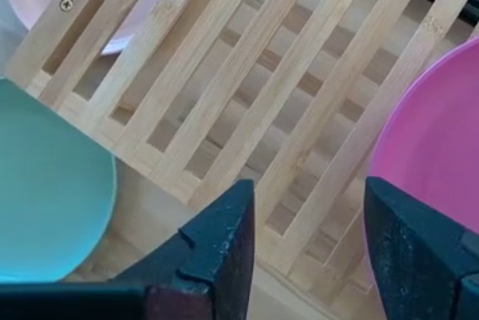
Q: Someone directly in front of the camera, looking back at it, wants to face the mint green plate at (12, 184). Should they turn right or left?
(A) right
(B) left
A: (A) right
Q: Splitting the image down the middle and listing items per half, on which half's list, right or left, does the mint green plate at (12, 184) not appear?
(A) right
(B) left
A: (A) right
